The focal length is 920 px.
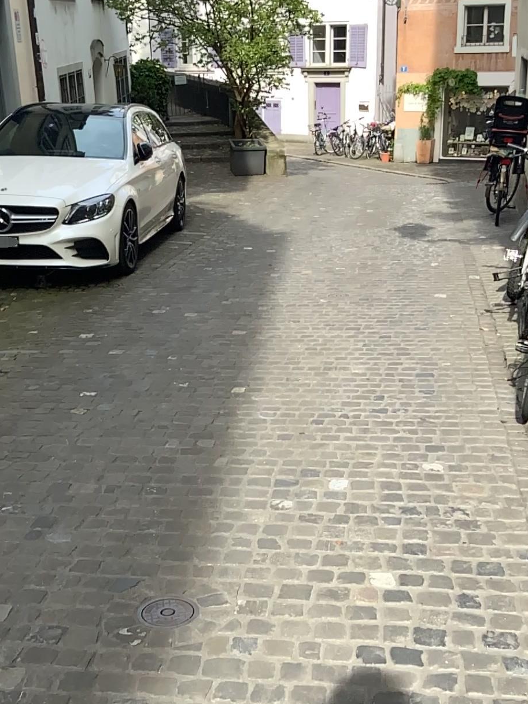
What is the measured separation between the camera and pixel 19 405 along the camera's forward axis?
4593 millimetres

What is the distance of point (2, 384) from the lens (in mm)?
4913

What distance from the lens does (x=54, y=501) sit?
355 centimetres

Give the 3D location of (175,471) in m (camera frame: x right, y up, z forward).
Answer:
(-0.36, -0.49, 3.80)

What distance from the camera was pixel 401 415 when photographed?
14.3 feet

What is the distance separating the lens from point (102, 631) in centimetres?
269

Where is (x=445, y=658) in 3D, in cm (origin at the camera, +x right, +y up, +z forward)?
(50, -84, 254)

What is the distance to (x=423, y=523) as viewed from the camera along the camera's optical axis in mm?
3314

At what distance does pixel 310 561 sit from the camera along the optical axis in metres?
3.07

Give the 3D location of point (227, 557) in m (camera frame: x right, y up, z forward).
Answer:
(-0.12, -0.69, 3.11)

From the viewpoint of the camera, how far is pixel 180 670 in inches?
98.6

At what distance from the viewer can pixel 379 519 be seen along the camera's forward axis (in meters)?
3.35
